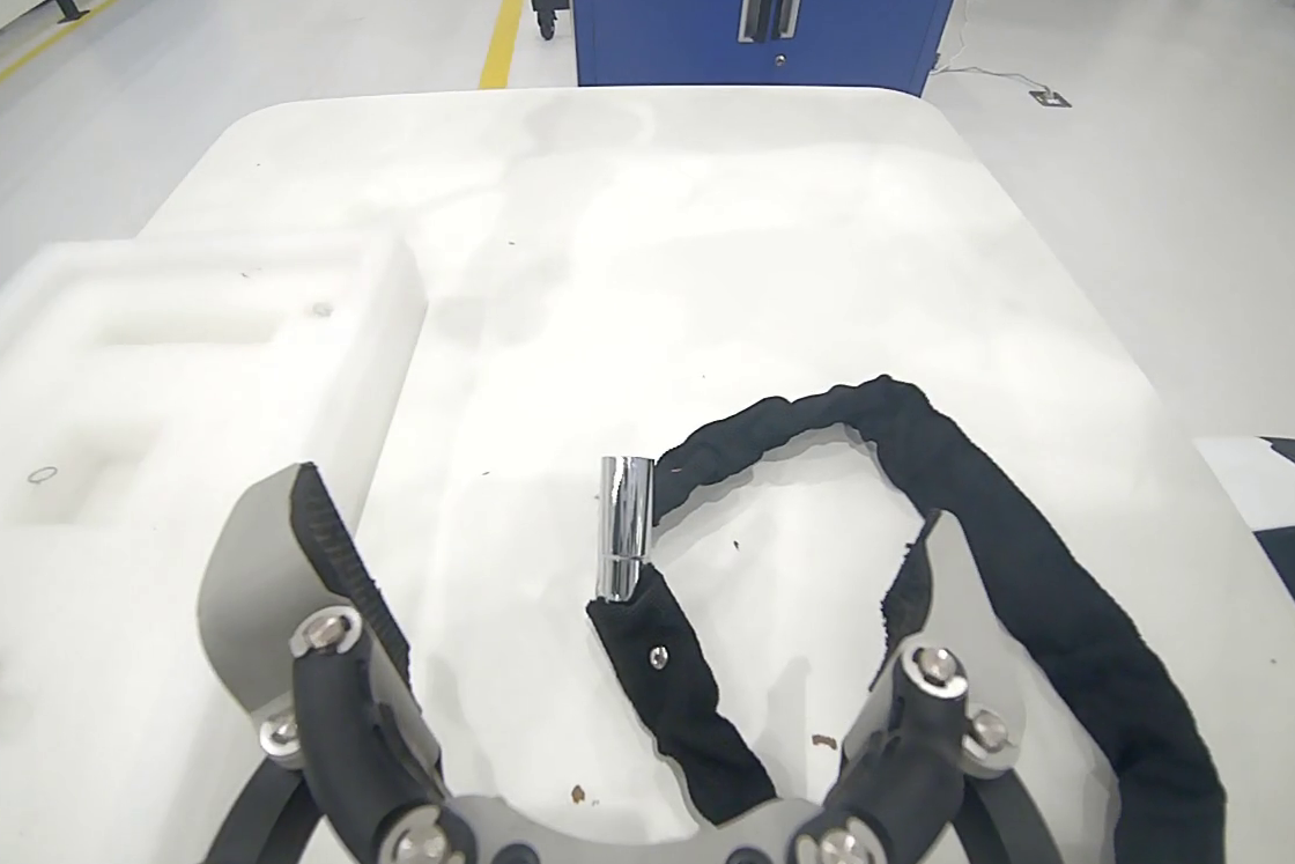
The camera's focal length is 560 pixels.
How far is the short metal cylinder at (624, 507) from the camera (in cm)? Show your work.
True size ~ 4.9 cm
Endpoints: (621, 601), (627, 455)
Apparent size = sqrt((627 - 621)**2 + (601 - 455)**2) = 146 px
Distance from the camera = focal length * true size / apparent size = 560 * 4.9 / 146 = 18.8 cm
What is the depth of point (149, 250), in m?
0.277
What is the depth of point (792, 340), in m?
0.294
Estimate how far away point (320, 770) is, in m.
0.070
